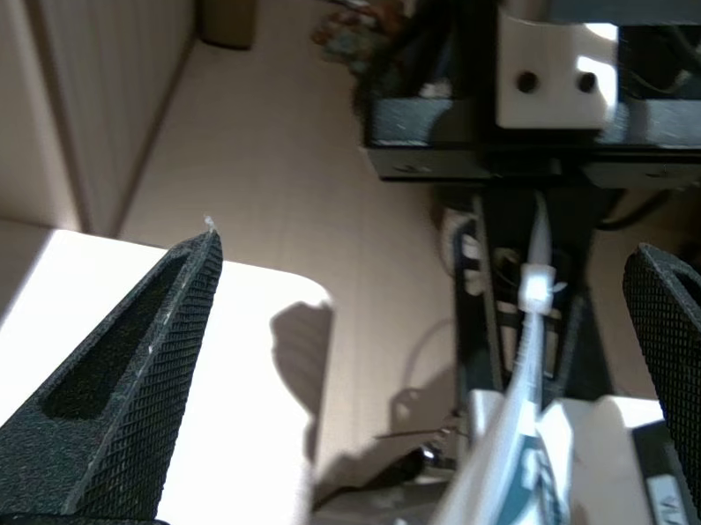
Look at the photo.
more remote of the point at [257, 458] and the point at [363, 39]:
the point at [363, 39]
more remote of the point at [150, 12] and the point at [167, 389]:
the point at [150, 12]
more remote of the point at [175, 308] and the point at [274, 11]:
the point at [274, 11]
the point at [150, 83] depth:
1.45 meters
direct distance the point at [150, 12]–the point at [175, 308]:
1.45 meters
